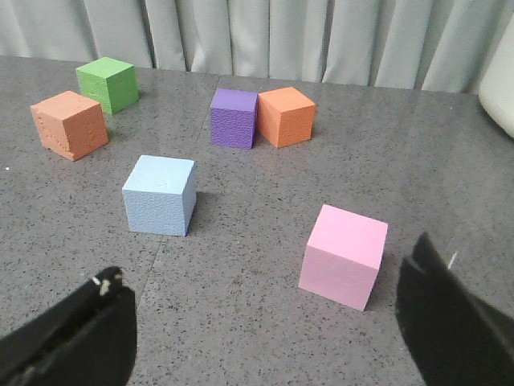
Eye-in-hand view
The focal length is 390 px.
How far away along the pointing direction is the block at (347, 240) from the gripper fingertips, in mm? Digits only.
209

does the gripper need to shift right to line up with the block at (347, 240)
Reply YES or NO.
YES

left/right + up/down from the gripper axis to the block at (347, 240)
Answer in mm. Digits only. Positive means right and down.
76, 97

